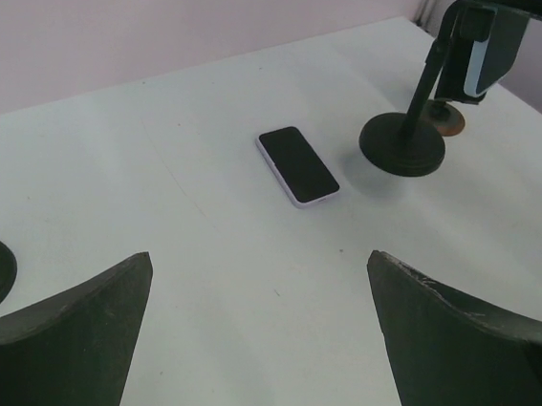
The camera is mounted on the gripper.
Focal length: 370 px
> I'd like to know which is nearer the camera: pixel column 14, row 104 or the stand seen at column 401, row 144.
stand seen at column 401, row 144
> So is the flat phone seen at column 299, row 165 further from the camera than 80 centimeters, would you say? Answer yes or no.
No
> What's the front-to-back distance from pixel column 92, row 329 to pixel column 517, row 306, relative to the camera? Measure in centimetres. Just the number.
36.5
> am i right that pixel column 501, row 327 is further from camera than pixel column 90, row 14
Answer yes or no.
No
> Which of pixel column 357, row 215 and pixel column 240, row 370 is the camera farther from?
pixel column 357, row 215
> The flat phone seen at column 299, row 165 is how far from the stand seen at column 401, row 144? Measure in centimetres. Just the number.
14.6
